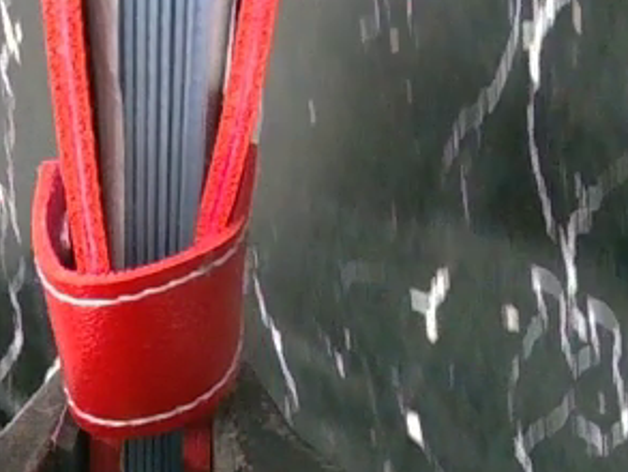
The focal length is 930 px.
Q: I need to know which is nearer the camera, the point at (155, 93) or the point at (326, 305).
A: the point at (155, 93)
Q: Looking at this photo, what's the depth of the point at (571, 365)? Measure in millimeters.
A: 204 mm
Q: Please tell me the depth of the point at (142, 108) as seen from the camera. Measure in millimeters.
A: 89 mm
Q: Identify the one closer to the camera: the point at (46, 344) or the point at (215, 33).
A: the point at (215, 33)
